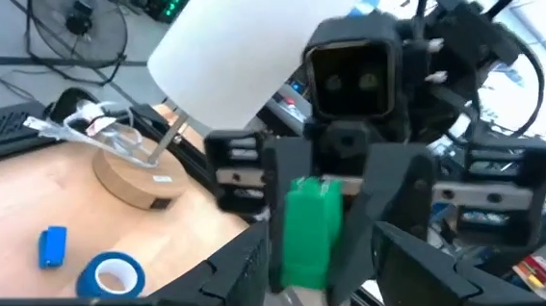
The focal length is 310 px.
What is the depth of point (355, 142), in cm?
17.2
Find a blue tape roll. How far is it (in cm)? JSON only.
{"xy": [112, 263], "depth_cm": 33.6}
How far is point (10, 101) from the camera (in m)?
1.60
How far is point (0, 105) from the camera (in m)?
1.54
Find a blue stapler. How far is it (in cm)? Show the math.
Position in the image: (52, 240)
Opposite edges: (52, 226), (52, 267)
Span in pixels = 267 - 226 = 41 px
Actual span ≈ 4.1 cm
Distance from the camera = focal length * actual span / span in pixels = 310 * 4.1 / 41 = 31.0 cm
